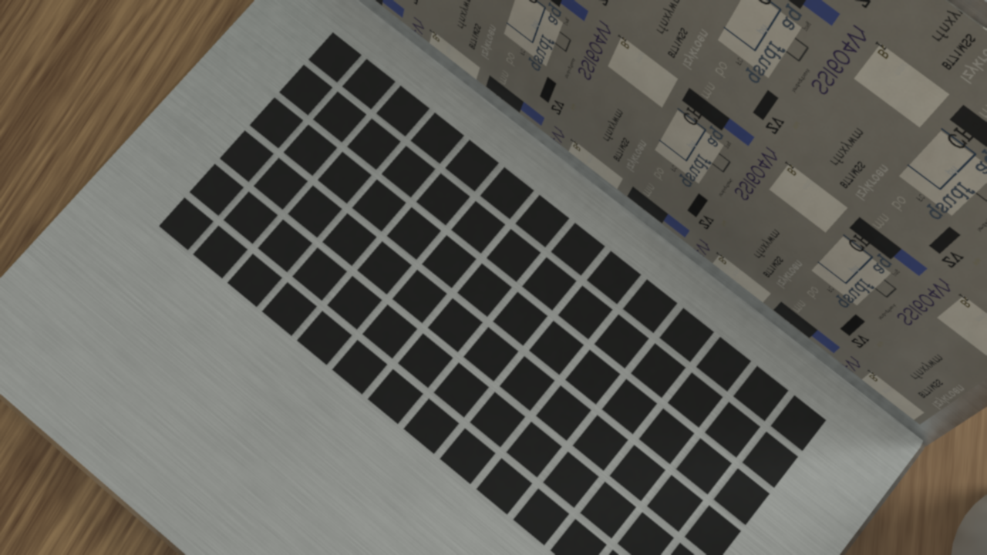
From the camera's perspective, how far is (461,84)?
1.924 feet

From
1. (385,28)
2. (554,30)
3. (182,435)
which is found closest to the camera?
(554,30)

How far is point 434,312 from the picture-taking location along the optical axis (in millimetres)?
566

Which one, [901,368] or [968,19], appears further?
[901,368]

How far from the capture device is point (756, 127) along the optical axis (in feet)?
1.59

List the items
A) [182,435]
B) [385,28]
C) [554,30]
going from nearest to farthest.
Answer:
1. [554,30]
2. [182,435]
3. [385,28]

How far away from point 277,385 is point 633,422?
0.14 m

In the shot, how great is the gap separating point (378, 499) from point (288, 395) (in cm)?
5.6

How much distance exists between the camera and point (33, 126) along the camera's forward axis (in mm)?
595

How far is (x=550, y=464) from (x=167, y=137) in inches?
8.32

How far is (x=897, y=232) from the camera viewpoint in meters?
0.47

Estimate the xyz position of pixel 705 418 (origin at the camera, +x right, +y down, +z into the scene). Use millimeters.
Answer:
(86, 57, 557)

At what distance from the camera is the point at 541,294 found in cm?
56.6

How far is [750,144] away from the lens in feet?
1.61

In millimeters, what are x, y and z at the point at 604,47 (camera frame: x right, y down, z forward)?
(41, -85, 507)

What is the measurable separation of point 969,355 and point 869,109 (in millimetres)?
112

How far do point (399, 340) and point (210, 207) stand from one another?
97 mm

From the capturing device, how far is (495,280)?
0.57 metres

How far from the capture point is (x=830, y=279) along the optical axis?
0.52 metres

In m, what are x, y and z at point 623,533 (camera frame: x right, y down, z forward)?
(0.052, 0.102, 0.547)

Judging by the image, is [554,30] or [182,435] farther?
[182,435]

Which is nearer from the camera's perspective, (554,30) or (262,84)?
(554,30)

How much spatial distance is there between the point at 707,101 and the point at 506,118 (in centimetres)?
11.7
